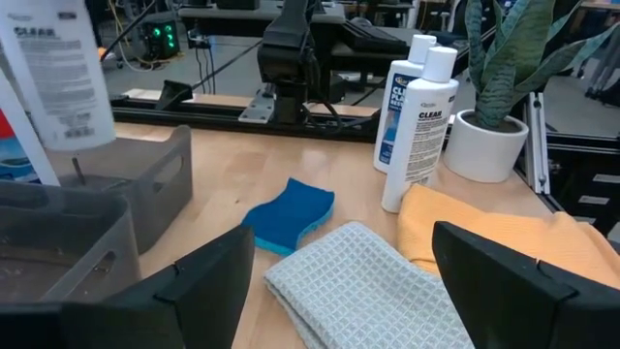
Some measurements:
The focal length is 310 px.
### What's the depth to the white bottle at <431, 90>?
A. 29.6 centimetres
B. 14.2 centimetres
A. 29.6 centimetres

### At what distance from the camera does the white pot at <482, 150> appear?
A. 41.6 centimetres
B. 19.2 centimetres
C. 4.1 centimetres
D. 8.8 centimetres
A. 41.6 centimetres

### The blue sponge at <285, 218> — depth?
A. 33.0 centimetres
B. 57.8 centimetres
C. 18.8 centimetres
A. 33.0 centimetres

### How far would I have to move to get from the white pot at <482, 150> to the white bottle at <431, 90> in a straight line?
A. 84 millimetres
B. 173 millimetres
B. 173 millimetres

